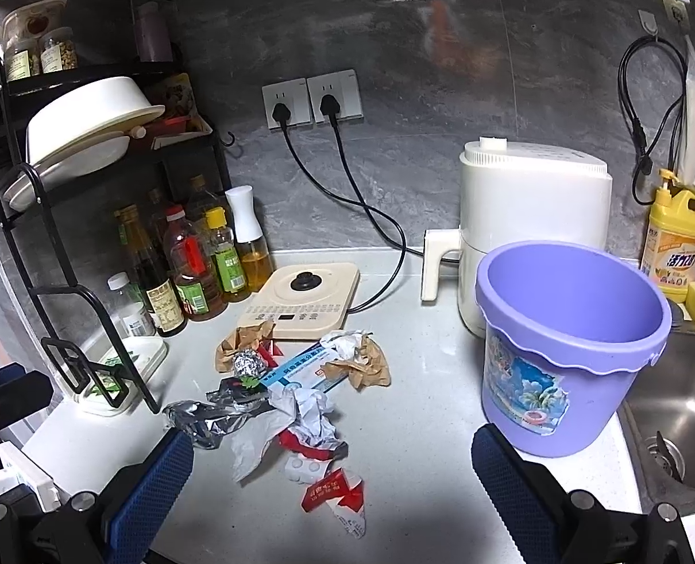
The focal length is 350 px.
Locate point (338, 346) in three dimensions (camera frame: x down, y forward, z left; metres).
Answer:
(0.085, 0.458, 0.012)

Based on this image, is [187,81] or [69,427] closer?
[69,427]

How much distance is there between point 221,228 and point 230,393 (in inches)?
13.96

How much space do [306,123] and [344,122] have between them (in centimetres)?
6.8

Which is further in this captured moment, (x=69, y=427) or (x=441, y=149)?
(x=441, y=149)

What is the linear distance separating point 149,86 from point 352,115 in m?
0.432

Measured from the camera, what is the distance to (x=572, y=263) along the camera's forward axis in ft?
1.118

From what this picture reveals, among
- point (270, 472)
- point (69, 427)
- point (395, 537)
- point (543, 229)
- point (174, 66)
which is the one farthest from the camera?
point (174, 66)

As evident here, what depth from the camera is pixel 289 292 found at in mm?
614

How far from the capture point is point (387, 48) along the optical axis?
0.496 meters

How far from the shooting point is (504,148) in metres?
0.400

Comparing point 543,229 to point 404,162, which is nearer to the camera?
point 543,229

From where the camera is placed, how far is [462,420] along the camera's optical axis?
355mm

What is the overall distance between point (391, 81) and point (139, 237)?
1.624 feet

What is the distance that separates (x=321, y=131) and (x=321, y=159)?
54mm

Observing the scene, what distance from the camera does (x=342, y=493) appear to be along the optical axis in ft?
0.926

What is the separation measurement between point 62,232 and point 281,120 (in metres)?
0.435

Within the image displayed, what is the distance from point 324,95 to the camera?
0.551m

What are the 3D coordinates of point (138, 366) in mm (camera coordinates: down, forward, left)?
(129, 488, 341)

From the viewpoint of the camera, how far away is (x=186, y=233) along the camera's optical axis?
569mm

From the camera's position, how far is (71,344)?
331 millimetres

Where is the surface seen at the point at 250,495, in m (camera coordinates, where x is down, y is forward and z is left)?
(0.213, 0.297, 0.097)

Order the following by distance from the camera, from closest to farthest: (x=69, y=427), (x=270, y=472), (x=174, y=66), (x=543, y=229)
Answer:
(x=270, y=472)
(x=543, y=229)
(x=69, y=427)
(x=174, y=66)
